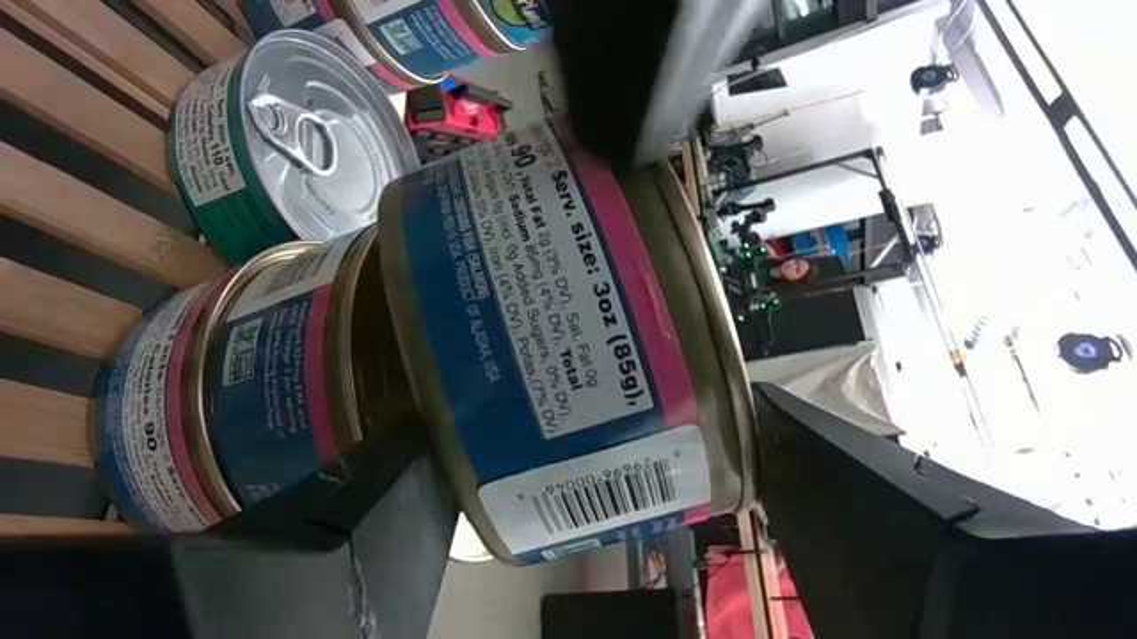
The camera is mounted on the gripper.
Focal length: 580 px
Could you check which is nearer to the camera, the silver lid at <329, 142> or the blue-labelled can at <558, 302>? Should be the blue-labelled can.
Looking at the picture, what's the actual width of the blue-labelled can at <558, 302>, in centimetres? Maybe 4.7 centimetres.
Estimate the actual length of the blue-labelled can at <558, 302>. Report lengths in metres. I make the blue-labelled can at <558, 302> about 0.070 metres.
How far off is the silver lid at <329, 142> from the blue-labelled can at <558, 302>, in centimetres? The distance is about 14.6 centimetres.
